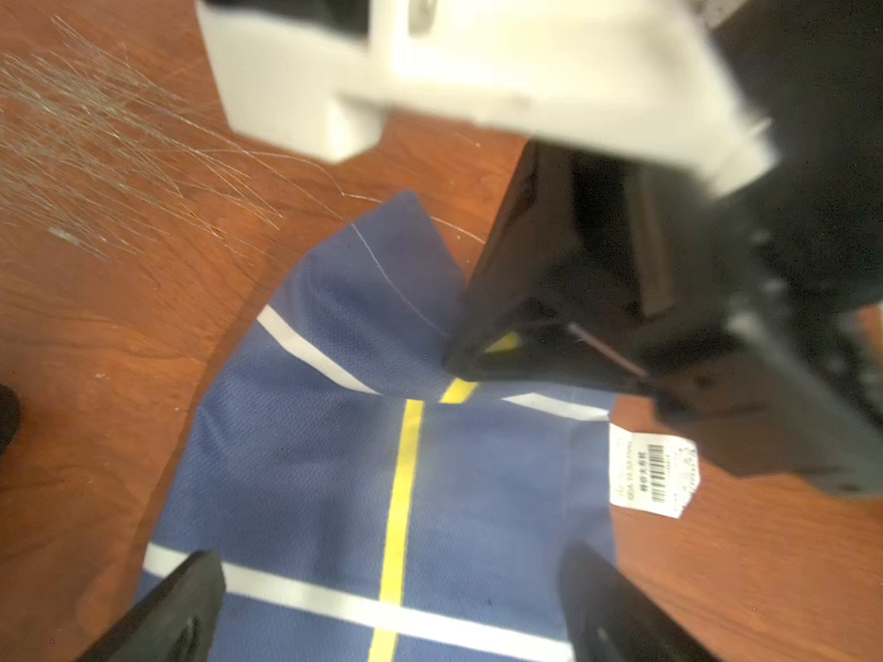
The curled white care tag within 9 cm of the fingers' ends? No
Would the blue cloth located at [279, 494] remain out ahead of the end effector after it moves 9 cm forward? No
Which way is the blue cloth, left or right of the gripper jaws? Left
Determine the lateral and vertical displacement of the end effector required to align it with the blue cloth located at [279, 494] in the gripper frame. 5.4 cm left, then 5.1 cm down
